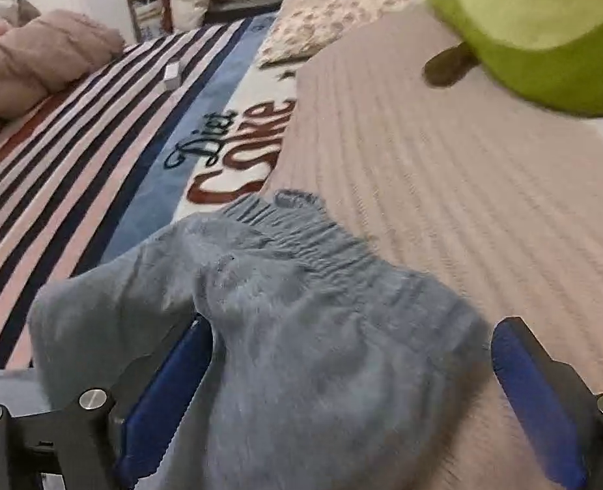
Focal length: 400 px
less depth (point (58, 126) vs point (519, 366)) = point (519, 366)
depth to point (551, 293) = 13.9 centimetres
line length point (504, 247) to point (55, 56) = 101.3 centimetres
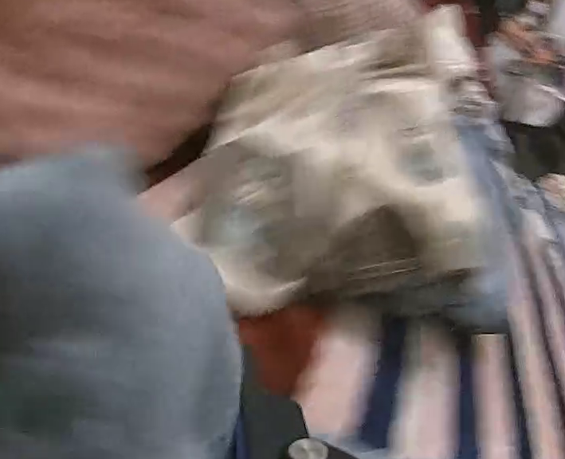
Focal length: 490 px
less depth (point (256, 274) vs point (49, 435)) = point (49, 435)
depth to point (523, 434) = 32.5 centimetres
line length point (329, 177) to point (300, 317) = 8.7 centimetres
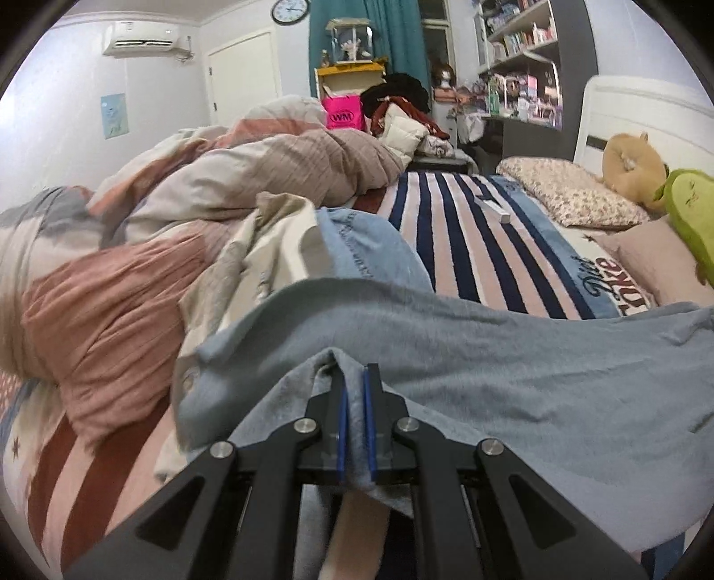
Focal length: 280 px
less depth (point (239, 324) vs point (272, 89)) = point (239, 324)
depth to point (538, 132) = 87.4 centimetres
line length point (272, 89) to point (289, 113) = 249.3 centimetres
